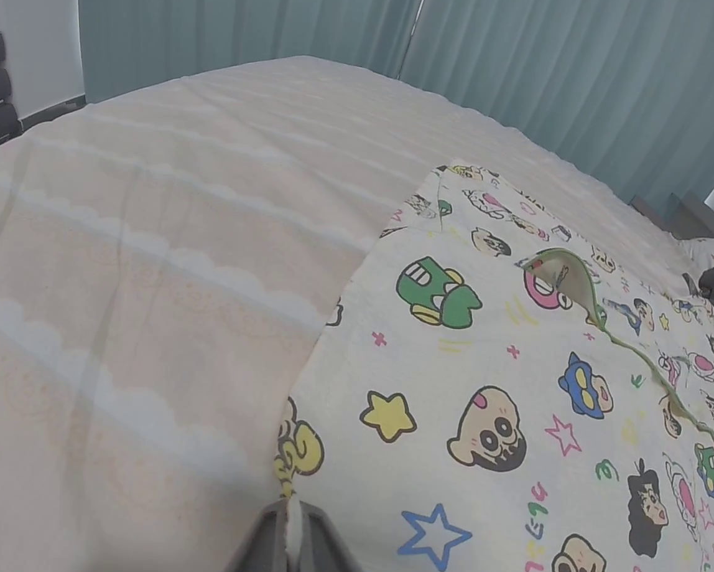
**Question:** Of the two, the spot at pixel column 319, row 447 and the spot at pixel column 457, row 269, which one is farther back?
**Answer:** the spot at pixel column 457, row 269

**Question:** Compute the depth of the spot at pixel column 458, row 116 in camera coordinates.
**Answer:** about 823 mm

**Question:** Work out how far the spot at pixel column 226, row 121 is from the camera's viewpoint.
**Answer:** about 321 mm

